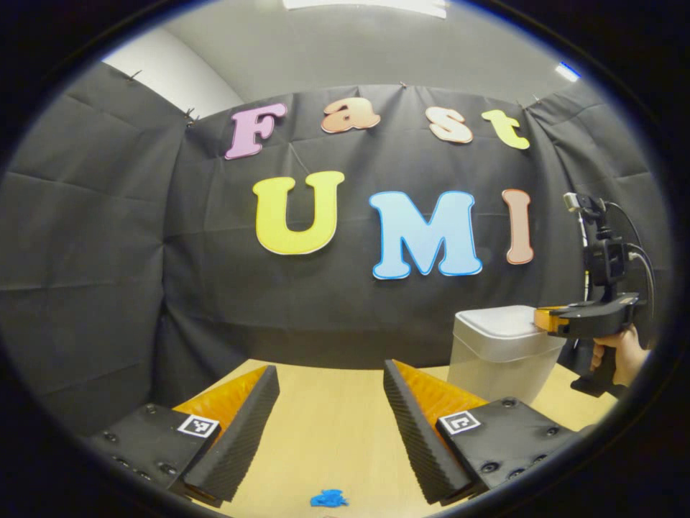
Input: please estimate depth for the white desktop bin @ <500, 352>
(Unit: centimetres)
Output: 30.3
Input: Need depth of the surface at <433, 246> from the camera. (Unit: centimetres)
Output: 78.6
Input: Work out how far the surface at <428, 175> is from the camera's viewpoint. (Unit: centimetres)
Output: 80.7
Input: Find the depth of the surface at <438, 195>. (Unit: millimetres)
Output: 804
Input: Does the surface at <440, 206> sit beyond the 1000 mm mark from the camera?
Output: no
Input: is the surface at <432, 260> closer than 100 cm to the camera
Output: yes
